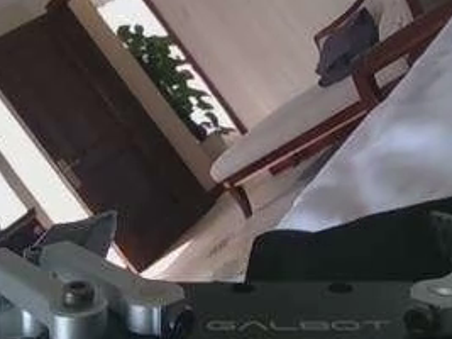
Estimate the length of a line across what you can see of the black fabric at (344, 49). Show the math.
Real size: about 40.2 cm
Edge pixels: (320, 75), (373, 21)
Size in pixels = sqrt((373 - 320)^2 + (75 - 21)^2) = 76 px
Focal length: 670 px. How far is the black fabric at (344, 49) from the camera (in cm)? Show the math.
Distance from the camera = focal length * real size / size in pixels = 670 * 40.2 / 76 = 354.4 cm
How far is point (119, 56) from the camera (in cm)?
519.6
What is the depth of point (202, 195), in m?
5.226
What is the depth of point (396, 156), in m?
0.527
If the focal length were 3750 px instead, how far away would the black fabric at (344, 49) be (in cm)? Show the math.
Distance from the camera = focal length * real size / size in pixels = 3750 * 40.2 / 76 = 1983.6 cm
